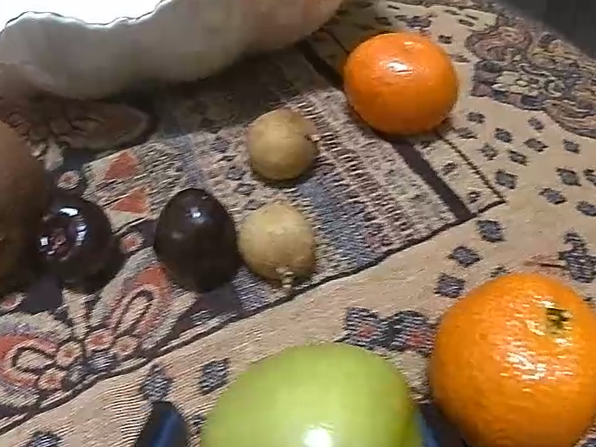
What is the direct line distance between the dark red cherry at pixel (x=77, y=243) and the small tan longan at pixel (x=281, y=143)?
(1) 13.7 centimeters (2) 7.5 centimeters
2
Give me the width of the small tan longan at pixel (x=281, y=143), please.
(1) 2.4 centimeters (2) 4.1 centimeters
1
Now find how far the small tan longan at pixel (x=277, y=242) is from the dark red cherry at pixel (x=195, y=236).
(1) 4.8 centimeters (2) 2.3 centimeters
2
